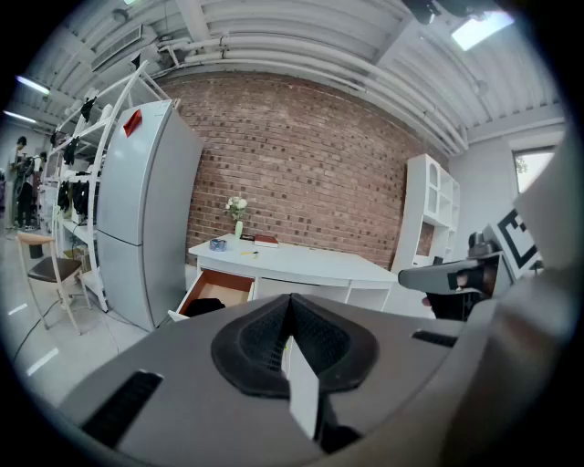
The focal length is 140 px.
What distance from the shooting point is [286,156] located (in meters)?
1.108

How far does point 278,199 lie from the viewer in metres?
1.147

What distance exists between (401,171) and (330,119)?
40.16 inches

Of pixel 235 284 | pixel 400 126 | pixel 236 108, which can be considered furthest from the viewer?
pixel 400 126

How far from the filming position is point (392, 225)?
1351 millimetres

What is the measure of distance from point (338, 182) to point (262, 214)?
2.478 ft

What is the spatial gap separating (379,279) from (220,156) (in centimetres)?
147.9

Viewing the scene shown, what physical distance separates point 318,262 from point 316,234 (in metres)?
0.448

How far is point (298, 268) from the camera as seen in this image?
644 mm

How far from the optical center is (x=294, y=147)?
110.5cm

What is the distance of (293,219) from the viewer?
118.5 centimetres

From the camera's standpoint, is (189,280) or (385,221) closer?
(189,280)

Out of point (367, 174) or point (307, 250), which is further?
point (367, 174)

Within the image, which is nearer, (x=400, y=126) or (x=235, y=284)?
(x=235, y=284)

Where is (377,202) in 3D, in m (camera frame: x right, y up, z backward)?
(0.899, 0.306, -1.284)

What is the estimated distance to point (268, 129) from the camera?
3.449 ft

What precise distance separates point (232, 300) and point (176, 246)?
2.199ft

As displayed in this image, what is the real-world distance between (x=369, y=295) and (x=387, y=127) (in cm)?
183.2

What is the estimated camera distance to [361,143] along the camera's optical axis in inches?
46.58

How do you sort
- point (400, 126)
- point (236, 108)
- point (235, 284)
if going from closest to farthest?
1. point (235, 284)
2. point (236, 108)
3. point (400, 126)

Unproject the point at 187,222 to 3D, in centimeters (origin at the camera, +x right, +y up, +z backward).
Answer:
(-86.6, 7.7, -99.5)

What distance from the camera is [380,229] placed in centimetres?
132.7

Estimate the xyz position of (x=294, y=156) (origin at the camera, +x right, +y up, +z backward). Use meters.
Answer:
(0.028, 0.655, -1.116)
